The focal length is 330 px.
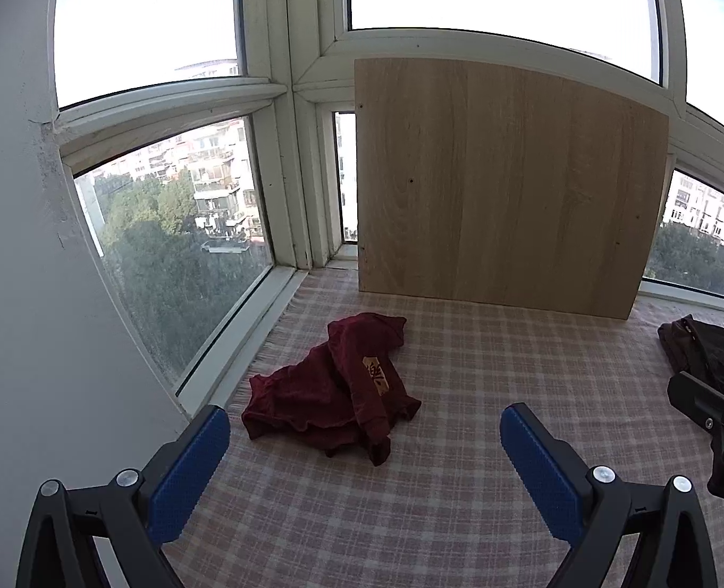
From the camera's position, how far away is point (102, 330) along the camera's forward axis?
0.212m

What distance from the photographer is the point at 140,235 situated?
0.311 meters

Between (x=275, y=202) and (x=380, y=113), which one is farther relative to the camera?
(x=275, y=202)

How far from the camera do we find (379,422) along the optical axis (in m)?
0.323

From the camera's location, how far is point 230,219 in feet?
1.624

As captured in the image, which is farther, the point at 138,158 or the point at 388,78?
the point at 388,78

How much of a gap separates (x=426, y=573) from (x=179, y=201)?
0.516 metres

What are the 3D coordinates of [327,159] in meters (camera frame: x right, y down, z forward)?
(-0.066, -0.256, 0.582)

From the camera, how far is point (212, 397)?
1.310 feet

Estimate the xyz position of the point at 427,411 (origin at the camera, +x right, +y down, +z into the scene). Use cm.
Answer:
(8.3, 14.8, 38.9)

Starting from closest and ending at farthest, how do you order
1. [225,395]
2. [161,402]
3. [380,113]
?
[161,402]
[225,395]
[380,113]

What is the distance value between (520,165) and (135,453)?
62.6 cm

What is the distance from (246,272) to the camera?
1.811 feet

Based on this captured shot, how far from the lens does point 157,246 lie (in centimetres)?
34.1

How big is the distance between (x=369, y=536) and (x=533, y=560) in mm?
178

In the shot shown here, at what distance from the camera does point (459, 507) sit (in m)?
0.281

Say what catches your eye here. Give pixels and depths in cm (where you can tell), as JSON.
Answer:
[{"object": "pink-and-white checked cloth", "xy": [423, 535], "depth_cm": 25.9}, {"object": "gold printed emblem", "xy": [376, 376]}, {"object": "light wooden board", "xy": [508, 184], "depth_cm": 45.6}]

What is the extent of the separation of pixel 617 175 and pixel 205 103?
612 millimetres
